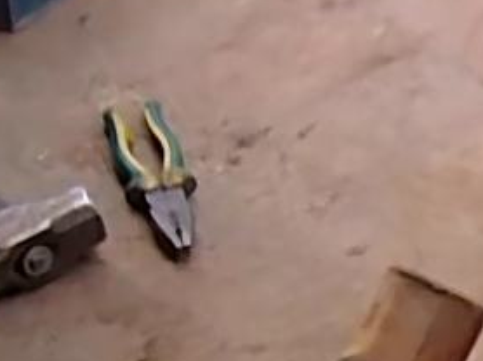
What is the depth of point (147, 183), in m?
0.80
